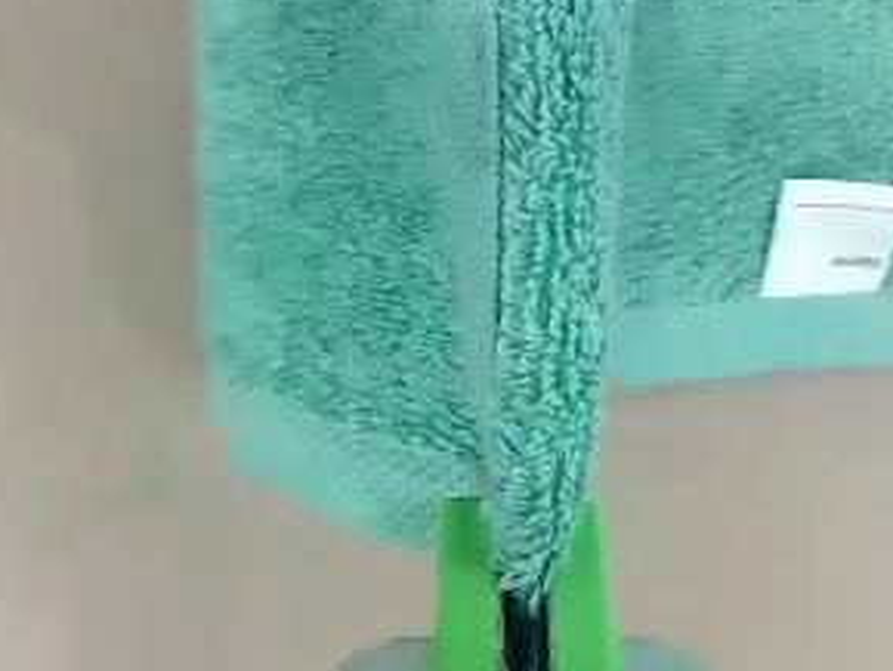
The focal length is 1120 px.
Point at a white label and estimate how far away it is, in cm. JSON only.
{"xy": [845, 239], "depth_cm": 25.3}
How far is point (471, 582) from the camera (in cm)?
13.5
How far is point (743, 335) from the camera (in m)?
0.255
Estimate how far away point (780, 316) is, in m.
0.256
